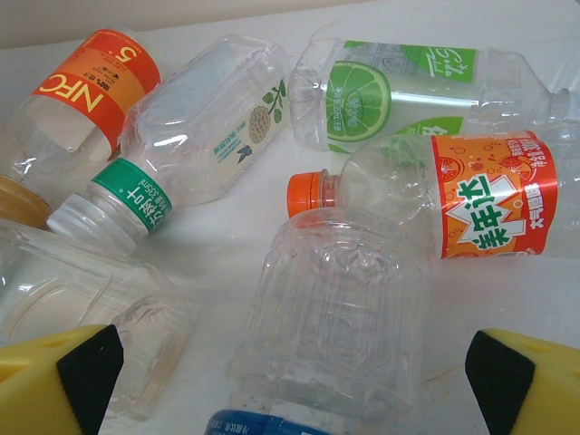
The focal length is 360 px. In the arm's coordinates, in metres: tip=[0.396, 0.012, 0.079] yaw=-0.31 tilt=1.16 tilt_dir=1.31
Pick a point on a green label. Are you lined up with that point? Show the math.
Green label: at (121, 177)
Where the gripper would land if lowered straight down: (309, 402)
Gap right in the image ~ -0.089 m
Gap up in the image ~ 0.095 m
Image right, in the arm's axes = (cos(yaw), sin(yaw)) = (cos(-0.31), sin(-0.31)) = (0.952, -0.305)
Image up, in the arm's axes = (-sin(yaw), cos(yaw)) = (0.305, 0.952)
Move = gap right * image right + gap up * image up = -0.089 * (0.952, -0.305) + 0.095 * (0.305, 0.952) = (-0.056, 0.118) m
New position = tip + move = (0.396, 0.012) + (-0.056, 0.118) = (0.340, 0.130) m
Length of the move = sqrt((-0.056)**2 + 0.118**2) = 0.131 m
Lined up (within 0.02 m)? 0.131 >= 0.02, so no
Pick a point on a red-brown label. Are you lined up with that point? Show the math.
Red-brown label: at (498, 180)
Where the gripper would land if lowered straight down: (309, 402)
Gap right in the image ~ 0.079 m
Gap up in the image ~ 0.067 m
Image right, in the arm's axes = (cos(yaw), sin(yaw)) = (cos(-0.31), sin(-0.31)) = (0.952, -0.305)
Image up, in the arm's axes = (-sin(yaw), cos(yaw)) = (0.305, 0.952)
Move = gap right * image right + gap up * image up = 0.079 * (0.952, -0.305) + 0.067 * (0.305, 0.952) = (0.096, 0.040) m
New position = tip + move = (0.396, 0.012) + (0.096, 0.040) = (0.492, 0.052) m
Length of the move = sqrt(0.096**2 + 0.040**2) = 0.104 m
Lined up (within 0.02 m)? 0.104 >= 0.02, so no
